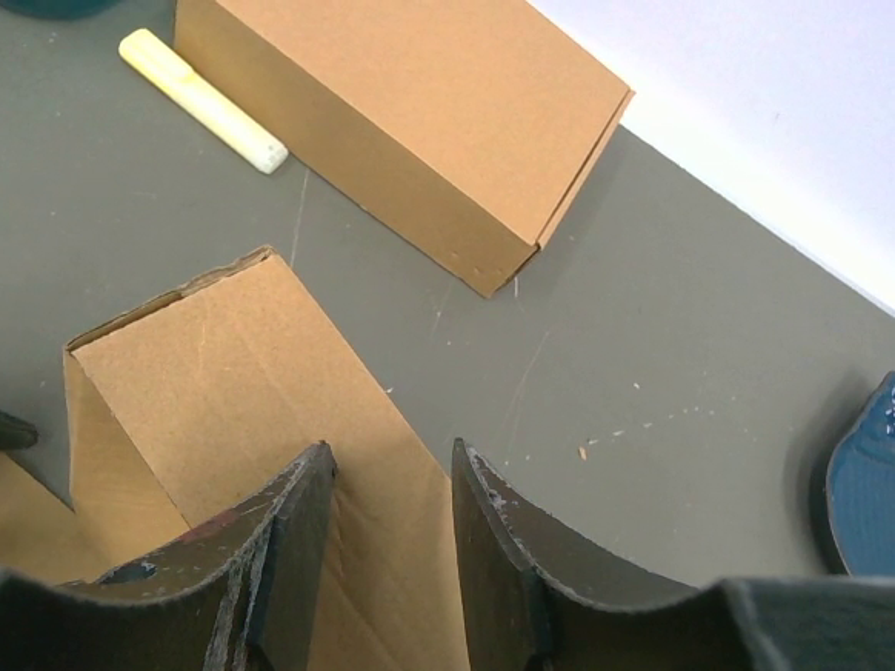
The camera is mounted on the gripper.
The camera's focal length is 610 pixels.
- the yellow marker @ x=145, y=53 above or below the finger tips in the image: above
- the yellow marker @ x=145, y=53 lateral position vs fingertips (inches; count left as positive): +6.0
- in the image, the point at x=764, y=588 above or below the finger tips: below
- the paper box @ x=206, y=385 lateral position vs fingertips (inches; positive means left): +1.7
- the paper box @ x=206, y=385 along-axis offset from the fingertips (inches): 0.4
